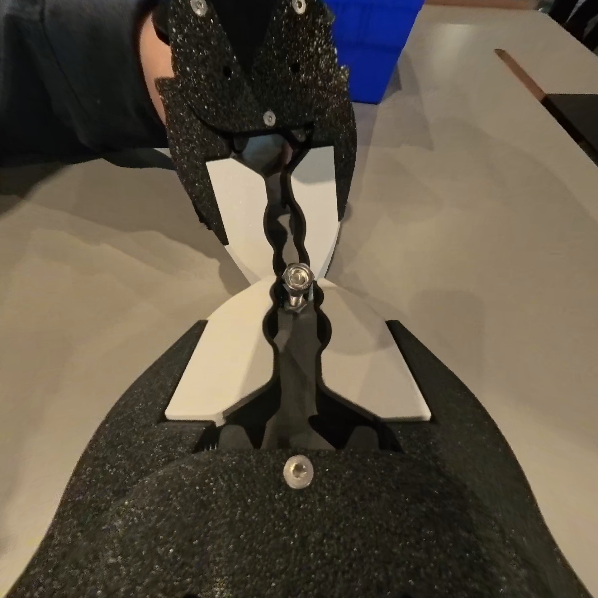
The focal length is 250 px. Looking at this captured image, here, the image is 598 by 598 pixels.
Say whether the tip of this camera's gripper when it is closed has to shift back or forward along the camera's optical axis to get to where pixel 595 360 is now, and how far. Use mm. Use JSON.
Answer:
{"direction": "forward", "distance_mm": 35}

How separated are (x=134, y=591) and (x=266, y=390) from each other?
4.0cm

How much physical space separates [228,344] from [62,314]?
0.153m

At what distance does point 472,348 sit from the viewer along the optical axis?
0.175 meters

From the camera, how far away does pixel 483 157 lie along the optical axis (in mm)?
267

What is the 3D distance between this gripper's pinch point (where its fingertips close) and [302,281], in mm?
3

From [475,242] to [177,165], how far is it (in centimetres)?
23.1

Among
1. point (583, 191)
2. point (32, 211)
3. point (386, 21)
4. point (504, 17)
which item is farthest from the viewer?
point (504, 17)

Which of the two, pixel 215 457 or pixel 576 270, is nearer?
pixel 215 457

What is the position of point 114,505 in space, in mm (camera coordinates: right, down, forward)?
(-35, 39, 47)

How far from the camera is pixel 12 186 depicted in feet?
0.667

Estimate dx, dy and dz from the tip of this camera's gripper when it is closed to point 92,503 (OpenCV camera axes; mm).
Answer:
(-39, 49, -95)

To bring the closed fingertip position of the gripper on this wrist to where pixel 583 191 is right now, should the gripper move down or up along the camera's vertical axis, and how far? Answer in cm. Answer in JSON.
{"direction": "up", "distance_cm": 10.0}

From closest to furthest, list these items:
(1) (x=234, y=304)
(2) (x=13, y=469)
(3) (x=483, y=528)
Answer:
(3) (x=483, y=528), (1) (x=234, y=304), (2) (x=13, y=469)

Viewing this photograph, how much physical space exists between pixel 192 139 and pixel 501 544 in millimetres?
157

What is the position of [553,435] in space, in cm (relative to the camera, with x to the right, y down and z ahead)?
(15.7, 8.4, 15.4)

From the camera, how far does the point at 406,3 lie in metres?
0.213

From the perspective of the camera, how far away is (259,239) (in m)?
0.141

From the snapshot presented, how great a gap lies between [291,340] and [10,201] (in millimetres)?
247

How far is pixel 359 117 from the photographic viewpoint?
0.281 meters

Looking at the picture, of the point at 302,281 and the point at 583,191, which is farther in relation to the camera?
the point at 583,191

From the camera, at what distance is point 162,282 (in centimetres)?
17.8

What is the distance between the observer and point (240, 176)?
4.96 inches

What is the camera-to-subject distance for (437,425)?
0.060m

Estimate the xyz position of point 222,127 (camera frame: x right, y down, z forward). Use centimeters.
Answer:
(-3.5, -7.7, 11.3)

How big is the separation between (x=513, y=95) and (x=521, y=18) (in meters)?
0.281

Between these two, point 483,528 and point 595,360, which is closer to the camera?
point 483,528
